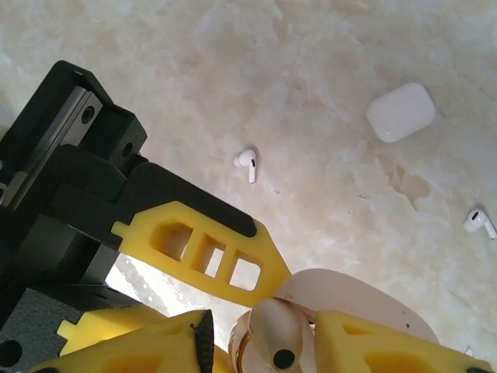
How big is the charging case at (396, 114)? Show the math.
True size ≈ 5.9 cm
Opposite edges: (372, 127), (430, 98)
Size in pixels = sqrt((430 - 372)^2 + (127 - 98)^2) = 65 px
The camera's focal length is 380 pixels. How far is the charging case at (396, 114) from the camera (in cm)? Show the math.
Distance = focal length * true size / size in pixels = 380 * 5.9 / 65 = 34.5 cm
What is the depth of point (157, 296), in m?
0.38
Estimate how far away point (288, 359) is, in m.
0.10
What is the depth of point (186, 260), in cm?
10.6
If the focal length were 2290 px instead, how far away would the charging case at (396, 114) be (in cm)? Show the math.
Distance = focal length * true size / size in pixels = 2290 * 5.9 / 65 = 207.9 cm
